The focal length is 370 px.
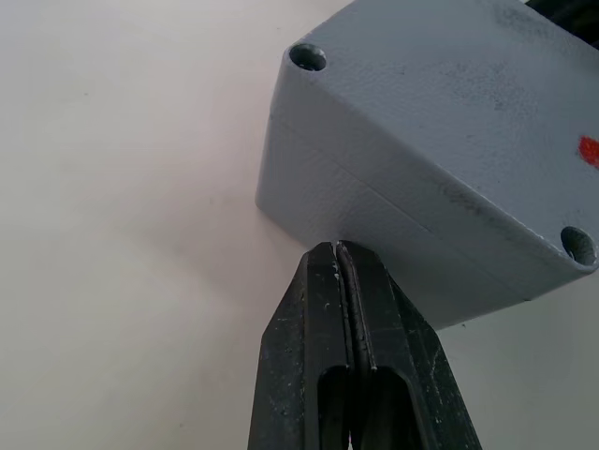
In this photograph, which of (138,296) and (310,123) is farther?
(138,296)

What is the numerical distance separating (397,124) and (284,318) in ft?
0.137

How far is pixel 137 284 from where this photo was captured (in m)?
0.107

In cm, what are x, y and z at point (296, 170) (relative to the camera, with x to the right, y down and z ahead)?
(-0.1, -1.3, 8.8)

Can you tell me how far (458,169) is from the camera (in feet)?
0.220

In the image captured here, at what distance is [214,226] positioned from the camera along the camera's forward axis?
11.9cm

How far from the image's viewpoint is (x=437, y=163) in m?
0.067

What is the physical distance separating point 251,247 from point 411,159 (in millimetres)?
65

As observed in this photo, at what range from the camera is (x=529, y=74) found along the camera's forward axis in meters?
0.088

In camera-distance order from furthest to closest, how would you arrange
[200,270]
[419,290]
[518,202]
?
[200,270] > [419,290] > [518,202]

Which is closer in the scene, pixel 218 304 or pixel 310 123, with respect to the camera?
pixel 310 123

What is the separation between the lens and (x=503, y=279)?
0.075 meters

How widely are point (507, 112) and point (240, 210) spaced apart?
0.265ft

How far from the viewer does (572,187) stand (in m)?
0.073

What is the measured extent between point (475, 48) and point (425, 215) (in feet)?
0.151

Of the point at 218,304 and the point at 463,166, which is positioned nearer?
the point at 463,166

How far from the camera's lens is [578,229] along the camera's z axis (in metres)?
0.068

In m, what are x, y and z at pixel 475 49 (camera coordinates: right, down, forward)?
(0.043, -0.042, 0.088)

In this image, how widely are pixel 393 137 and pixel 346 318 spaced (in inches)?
1.35

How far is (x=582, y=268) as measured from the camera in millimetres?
64

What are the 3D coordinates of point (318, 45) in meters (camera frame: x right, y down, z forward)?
(0.004, -0.035, 0.071)

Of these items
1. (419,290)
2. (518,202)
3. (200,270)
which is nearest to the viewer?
(518,202)

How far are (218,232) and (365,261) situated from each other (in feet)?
0.185
